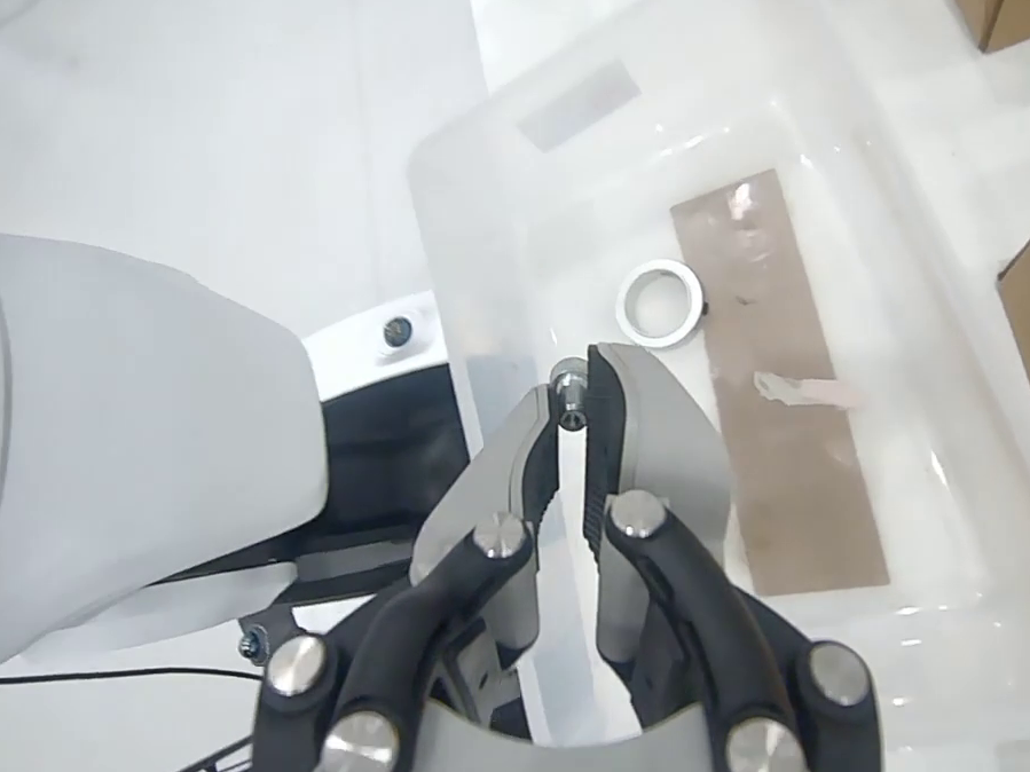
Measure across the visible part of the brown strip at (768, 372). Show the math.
Physical span ≈ 21.4 cm
Opposite edges: (721, 188), (824, 590)
Span in the image = √((824 − 721)² + (590 − 188)²) = 415 px
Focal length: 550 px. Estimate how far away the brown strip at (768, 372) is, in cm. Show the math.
Depth = focal length × physical span / span in the image = 550 × 21.4 / 415 = 28.4 cm
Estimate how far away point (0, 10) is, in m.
2.461
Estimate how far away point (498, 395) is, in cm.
28.6
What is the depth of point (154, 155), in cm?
180.6
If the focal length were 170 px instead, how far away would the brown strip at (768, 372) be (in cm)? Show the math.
Depth = focal length × physical span / span in the image = 170 × 21.4 / 415 = 8.8 cm
